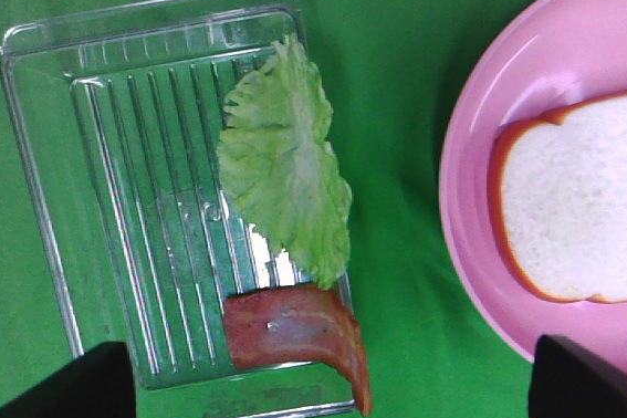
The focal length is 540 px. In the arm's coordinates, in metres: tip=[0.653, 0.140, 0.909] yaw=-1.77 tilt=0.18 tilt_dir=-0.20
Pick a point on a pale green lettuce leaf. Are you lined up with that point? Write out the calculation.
Pale green lettuce leaf: at (283, 185)
Spot straight below the gripper: (326, 257)
Error right in the picture ≈ -0.022 m
Error up in the picture ≈ 0.026 m
Picture right, in the arm's axes = (cos(yaw), sin(yaw)) = (cos(-1.77), sin(-1.77)) = (-0.198, -0.980)
Picture up, in the arm's axes = (-sin(yaw), cos(yaw)) = (0.980, -0.198)
Move = error right × picture right + error up × picture up = -0.022 × (-0.198, -0.980) + 0.026 × (0.980, -0.198) = (0.030, 0.016) m
Goal = tip + move = (0.653, 0.140) + (0.030, 0.016) = (0.683, 0.156) m
Length of the move = √(0.030² + 0.016²) = 0.034 m
Lined up (within 0.02 m)? 0.034 ≥ 0.02, so no
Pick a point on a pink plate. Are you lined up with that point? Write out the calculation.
Pink plate: at (578, 46)
Spot straight below the gripper: (326, 257)
Error right in the picture ≈ 0.124 m
Error up in the picture ≈ 0.098 m
Picture right, in the arm's axes = (cos(yaw), sin(yaw)) = (cos(-1.77), sin(-1.77)) = (-0.198, -0.980)
Picture up, in the arm's axes = (-sin(yaw), cos(yaw)) = (0.980, -0.198)
Move = error right × picture right + error up × picture up = 0.124 × (-0.198, -0.980) + 0.098 × (0.980, -0.198) = (0.071, -0.141) m
Goal = tip + move = (0.653, 0.140) + (0.071, -0.141) = (0.724, -0.001) m
Length of the move = √(0.071² + (-0.141)²) = 0.158 m
Lined up (within 0.02 m)? 0.158 ≥ 0.02, so no
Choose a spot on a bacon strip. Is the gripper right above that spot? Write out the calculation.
Bacon strip: at (295, 323)
Spot straight below the gripper: (326, 257)
Error right in the picture ≈ -0.015 m
Error up in the picture ≈ -0.049 m
Picture right, in the arm's axes = (cos(yaw), sin(yaw)) = (cos(-1.77), sin(-1.77)) = (-0.198, -0.980)
Picture up, in the arm's axes = (-sin(yaw), cos(yaw)) = (0.980, -0.198)
Move = error right × picture right + error up × picture up = -0.015 × (-0.198, -0.980) + (-0.049) × (0.980, -0.198) = (-0.045, 0.024) m
Goal = tip + move = (0.653, 0.140) + (-0.045, 0.024) = (0.608, 0.164) m
Length of the move = √((-0.045)² + 0.024²) = 0.051 m
Lined up (within 0.02 m)? 0.051 ≥ 0.02, so no
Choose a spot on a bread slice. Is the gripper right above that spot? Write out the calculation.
Bread slice: at (588, 177)
Spot straight below the gripper: (326, 257)
Error right in the picture ≈ 0.127 m
Error up in the picture ≈ 0.035 m
Picture right, in the arm's axes = (cos(yaw), sin(yaw)) = (cos(-1.77), sin(-1.77)) = (-0.198, -0.980)
Picture up, in the arm's axes = (-sin(yaw), cos(yaw)) = (0.980, -0.198)
Move = error right × picture right + error up × picture up = 0.127 × (-0.198, -0.980) + 0.035 × (0.980, -0.198) = (0.009, -0.131) m
Goal = tip + move = (0.653, 0.140) + (0.009, -0.131) = (0.662, 0.009) m
Length of the move = √(0.009² + (-0.131)²) = 0.131 m
Lined up (within 0.02 m)? 0.131 ≥ 0.02, so no
